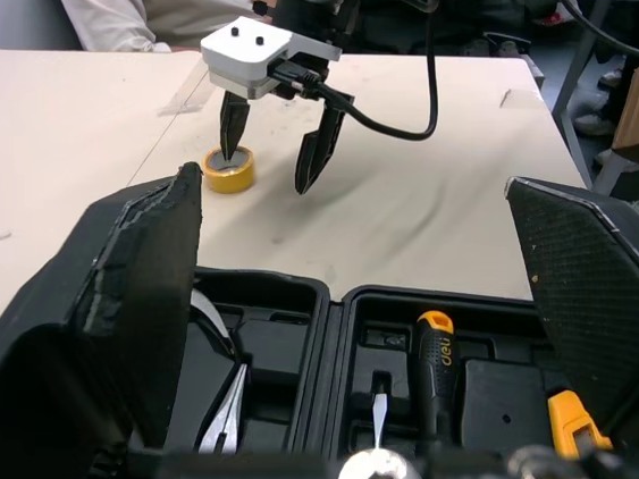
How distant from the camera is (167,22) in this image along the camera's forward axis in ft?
3.062

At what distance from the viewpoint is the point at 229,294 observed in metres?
0.291

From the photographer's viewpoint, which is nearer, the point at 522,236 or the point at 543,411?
the point at 522,236

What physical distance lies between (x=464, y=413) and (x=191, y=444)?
131 millimetres

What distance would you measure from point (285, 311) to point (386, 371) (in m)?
0.076

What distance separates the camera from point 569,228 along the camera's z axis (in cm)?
7.5

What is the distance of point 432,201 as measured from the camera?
38.1 cm

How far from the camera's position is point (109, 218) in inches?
2.63

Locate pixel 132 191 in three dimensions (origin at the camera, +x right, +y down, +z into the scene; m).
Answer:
(-0.032, -0.008, 0.077)

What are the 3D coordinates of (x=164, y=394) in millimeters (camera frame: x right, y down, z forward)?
(-27, 26, 77)

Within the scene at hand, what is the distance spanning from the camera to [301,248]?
340mm

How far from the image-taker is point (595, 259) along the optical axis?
0.222ft

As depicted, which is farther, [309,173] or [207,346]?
[309,173]

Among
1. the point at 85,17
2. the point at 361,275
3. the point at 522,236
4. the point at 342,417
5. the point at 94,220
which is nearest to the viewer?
the point at 94,220

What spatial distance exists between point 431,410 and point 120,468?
0.177 m

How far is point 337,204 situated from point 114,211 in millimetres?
319

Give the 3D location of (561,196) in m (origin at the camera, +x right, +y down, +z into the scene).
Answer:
(0.042, -0.008, 0.077)

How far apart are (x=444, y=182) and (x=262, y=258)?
0.604 ft

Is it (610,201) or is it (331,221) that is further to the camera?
(331,221)

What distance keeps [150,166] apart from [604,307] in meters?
0.444

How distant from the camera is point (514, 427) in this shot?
216 millimetres

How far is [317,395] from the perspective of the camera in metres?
0.223

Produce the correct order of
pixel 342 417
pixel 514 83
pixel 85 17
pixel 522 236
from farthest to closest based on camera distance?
pixel 85 17 > pixel 514 83 > pixel 342 417 > pixel 522 236
